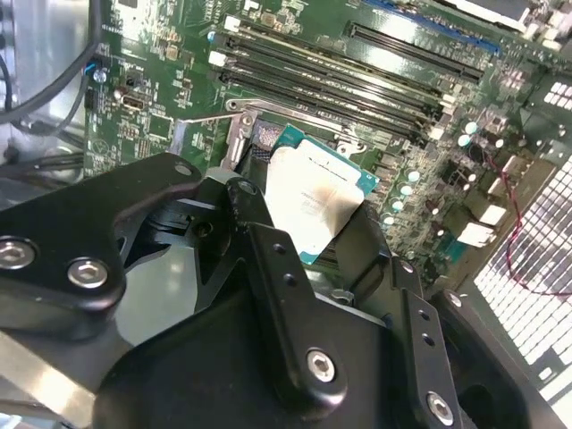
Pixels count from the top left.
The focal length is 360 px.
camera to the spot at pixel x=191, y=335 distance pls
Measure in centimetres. Roughly 6.6 centimetres
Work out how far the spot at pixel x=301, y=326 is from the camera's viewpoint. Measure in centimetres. Roughly 7.0 centimetres
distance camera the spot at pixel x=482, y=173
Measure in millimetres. Roughly 266 millimetres
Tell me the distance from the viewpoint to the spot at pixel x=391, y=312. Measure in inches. Roughly 4.0 inches
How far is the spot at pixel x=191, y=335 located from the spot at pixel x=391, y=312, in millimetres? Roughly 60 millimetres
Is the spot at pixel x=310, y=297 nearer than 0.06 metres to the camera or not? No
